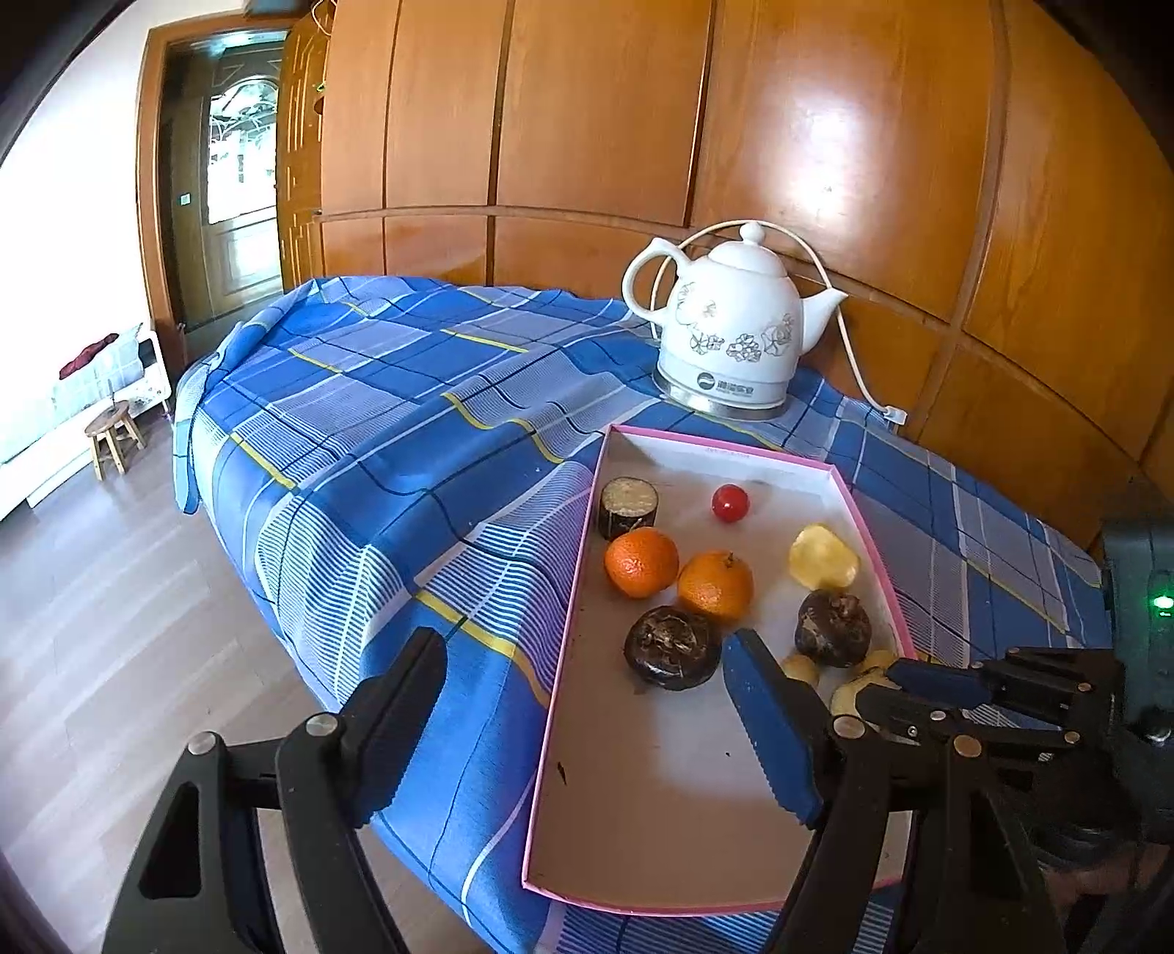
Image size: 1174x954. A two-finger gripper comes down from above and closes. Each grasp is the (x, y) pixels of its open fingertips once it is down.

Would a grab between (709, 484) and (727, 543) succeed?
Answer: Yes

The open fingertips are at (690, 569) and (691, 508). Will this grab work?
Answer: No

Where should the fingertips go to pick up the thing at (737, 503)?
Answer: [[699, 504], [755, 524]]

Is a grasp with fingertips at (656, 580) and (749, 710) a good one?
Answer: No

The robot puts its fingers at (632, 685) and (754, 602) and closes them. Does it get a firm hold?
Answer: Yes

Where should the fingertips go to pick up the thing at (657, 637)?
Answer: [[613, 622], [755, 608]]

